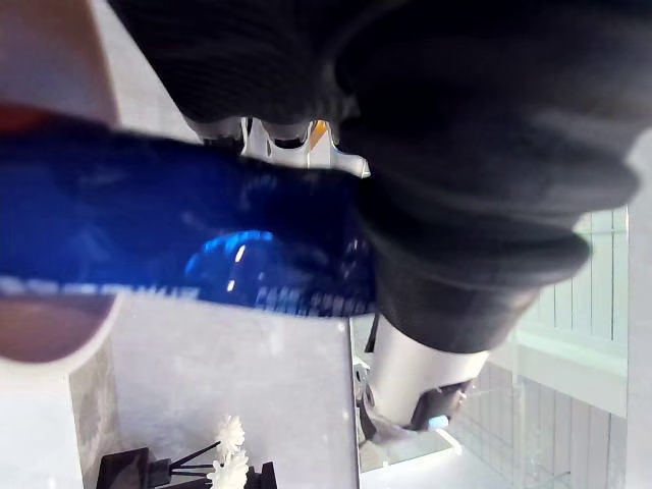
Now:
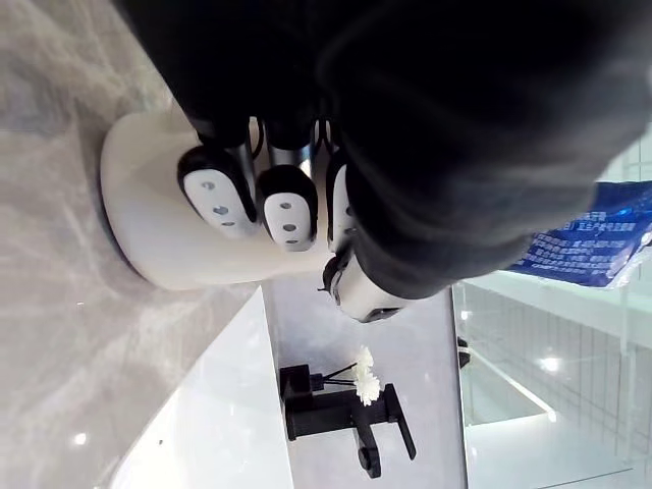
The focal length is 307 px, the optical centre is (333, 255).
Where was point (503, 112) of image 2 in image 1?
on the gripper
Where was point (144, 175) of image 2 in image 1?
out of view
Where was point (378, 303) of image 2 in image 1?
on the gripper
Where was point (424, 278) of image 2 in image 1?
on the gripper
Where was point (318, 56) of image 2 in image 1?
on the gripper
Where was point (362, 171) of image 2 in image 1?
on the gripper
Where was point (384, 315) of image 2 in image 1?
on the gripper
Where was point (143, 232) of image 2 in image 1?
out of view
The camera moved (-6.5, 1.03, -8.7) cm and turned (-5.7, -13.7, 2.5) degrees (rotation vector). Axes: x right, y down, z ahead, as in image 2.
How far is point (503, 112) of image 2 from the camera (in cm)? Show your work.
In image 1: it moves with the camera, so can't triangulate
Depth ~ 4.6 cm
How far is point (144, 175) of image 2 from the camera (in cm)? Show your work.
In image 1: out of view, so can't triangulate
Depth ~ 12.7 cm
